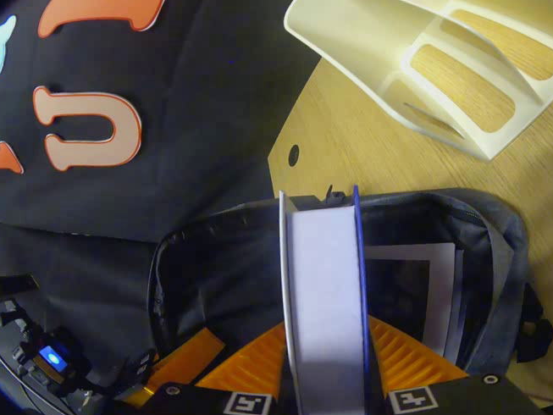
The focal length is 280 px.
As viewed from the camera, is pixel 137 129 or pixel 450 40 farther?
pixel 137 129

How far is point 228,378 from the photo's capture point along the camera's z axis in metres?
0.084

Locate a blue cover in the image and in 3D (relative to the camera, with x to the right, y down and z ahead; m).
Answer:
[324,305], at (0.020, 0.049, 0.111)

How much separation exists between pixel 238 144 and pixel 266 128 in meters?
0.092

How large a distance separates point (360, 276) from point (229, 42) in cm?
55.8

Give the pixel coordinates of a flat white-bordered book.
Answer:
(428, 279)

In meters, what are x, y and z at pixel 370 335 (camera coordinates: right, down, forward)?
(0.042, 0.070, 0.109)

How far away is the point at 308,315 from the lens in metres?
0.111

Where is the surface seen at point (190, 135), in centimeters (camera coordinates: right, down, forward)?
(-22.6, -20.9, 65.0)

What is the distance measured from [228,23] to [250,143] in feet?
1.270

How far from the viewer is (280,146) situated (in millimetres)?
717

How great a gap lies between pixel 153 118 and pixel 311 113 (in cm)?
37.6

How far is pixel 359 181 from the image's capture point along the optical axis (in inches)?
16.03

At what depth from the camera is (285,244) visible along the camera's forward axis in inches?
4.86

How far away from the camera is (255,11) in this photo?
1.298 ft

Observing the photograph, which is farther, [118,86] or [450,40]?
[118,86]

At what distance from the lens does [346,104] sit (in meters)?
0.449

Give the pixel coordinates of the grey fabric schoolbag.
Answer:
[495, 237]

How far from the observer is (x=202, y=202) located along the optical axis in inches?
35.62

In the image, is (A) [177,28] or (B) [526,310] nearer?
(B) [526,310]
